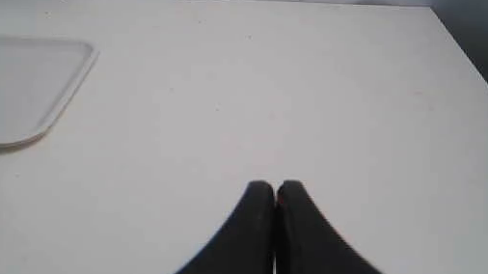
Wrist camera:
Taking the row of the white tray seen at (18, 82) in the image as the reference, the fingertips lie below it.
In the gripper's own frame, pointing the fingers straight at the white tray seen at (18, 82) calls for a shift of 24.5 cm to the left and 7.1 cm down.
